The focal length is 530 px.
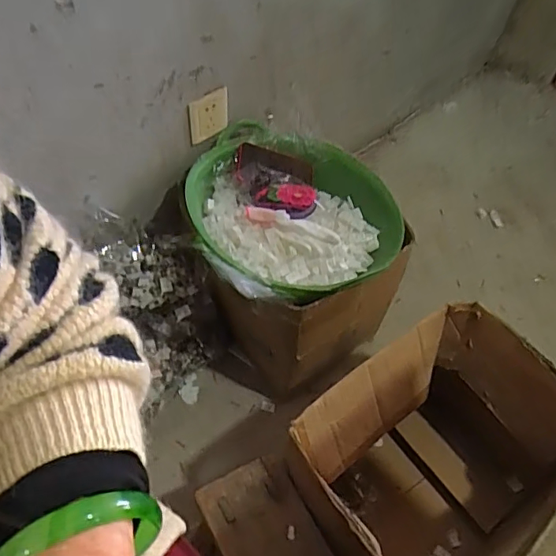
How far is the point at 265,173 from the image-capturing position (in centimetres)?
95.7

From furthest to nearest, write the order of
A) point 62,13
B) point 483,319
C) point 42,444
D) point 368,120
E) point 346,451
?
point 368,120 > point 483,319 > point 346,451 > point 62,13 > point 42,444

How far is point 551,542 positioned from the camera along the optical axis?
0.284m

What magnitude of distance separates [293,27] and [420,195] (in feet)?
2.083

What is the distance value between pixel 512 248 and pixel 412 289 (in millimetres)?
350

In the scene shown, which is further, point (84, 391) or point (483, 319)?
point (483, 319)

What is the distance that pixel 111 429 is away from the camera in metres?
0.254

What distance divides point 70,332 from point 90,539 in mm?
104

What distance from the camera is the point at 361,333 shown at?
103.8 centimetres

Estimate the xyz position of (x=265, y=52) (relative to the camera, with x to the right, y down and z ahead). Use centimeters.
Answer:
(-2.6, -46.0, 106.9)

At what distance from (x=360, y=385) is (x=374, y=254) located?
0.945 ft

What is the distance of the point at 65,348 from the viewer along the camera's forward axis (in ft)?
0.888

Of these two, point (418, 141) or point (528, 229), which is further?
point (418, 141)

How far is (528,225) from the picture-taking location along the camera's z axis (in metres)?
1.403

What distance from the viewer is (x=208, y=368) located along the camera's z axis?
3.561ft

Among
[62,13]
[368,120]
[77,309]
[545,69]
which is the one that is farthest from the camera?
[545,69]

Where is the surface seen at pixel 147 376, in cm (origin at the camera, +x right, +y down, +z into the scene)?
(-7.4, 5.6, 29.8)

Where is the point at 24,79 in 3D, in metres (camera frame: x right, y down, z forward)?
(-0.306, -0.240, 0.634)

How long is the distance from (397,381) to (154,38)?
0.611 metres

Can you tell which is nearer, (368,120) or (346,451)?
(346,451)

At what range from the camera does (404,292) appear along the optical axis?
3.972 ft

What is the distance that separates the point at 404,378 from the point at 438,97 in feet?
3.653

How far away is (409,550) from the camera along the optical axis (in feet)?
2.953
